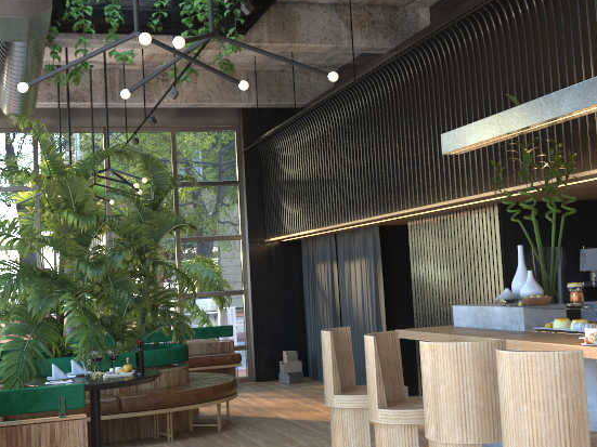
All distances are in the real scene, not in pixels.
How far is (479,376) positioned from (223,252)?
391 inches

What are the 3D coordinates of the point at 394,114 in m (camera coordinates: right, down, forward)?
(0.95, -1.09, 9.48)

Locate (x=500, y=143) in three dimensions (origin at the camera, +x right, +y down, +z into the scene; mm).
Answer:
(1566, -624, 7413)

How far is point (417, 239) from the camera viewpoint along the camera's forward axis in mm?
10263

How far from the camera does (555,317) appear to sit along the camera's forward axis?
5.66 meters

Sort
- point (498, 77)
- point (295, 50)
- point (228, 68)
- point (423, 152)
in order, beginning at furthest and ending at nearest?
point (295, 50)
point (228, 68)
point (423, 152)
point (498, 77)

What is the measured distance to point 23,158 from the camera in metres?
13.6

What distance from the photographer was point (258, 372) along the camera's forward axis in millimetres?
14072

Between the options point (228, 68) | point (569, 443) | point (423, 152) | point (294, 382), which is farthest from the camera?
point (294, 382)

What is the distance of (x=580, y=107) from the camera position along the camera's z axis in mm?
5316

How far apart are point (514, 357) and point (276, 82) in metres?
10.3

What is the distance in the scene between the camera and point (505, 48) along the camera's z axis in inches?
286

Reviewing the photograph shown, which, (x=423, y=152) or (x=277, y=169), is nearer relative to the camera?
(x=423, y=152)

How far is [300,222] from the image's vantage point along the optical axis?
41.3 ft

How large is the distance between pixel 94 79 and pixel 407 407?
350 inches

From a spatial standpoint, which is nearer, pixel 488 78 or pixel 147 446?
pixel 488 78

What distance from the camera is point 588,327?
533 cm

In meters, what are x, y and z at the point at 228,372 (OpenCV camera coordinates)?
(-1.01, 2.15, 13.99)

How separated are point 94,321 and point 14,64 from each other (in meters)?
2.64

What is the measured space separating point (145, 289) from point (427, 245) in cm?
305

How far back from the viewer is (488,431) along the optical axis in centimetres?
454

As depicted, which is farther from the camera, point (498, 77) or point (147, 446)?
point (147, 446)

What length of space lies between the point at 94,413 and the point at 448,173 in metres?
3.60
